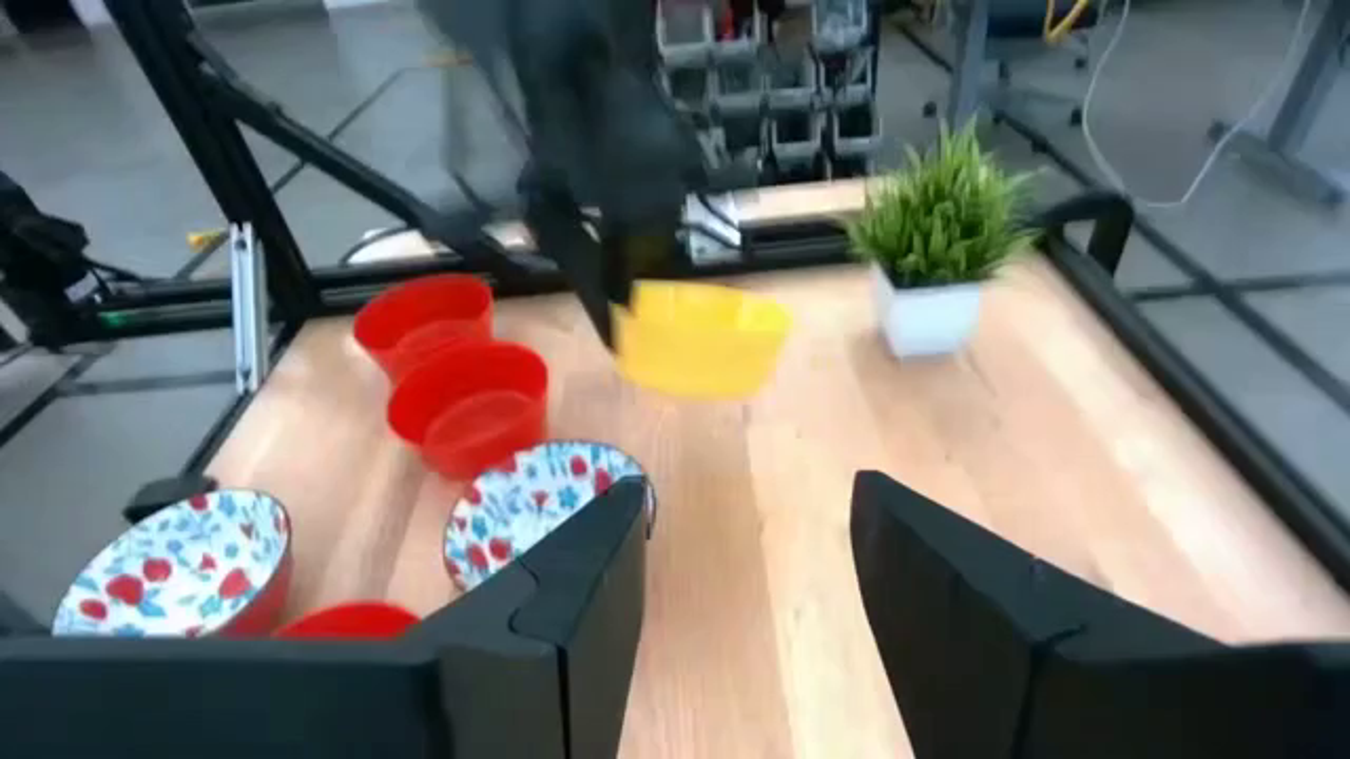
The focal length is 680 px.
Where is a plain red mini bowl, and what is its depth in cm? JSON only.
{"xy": [429, 315], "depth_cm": 62.1}
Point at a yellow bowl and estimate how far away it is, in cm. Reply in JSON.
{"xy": [701, 334], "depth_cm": 37.9}
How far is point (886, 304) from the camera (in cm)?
52.3
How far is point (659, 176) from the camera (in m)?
0.316
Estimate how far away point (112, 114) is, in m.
3.912
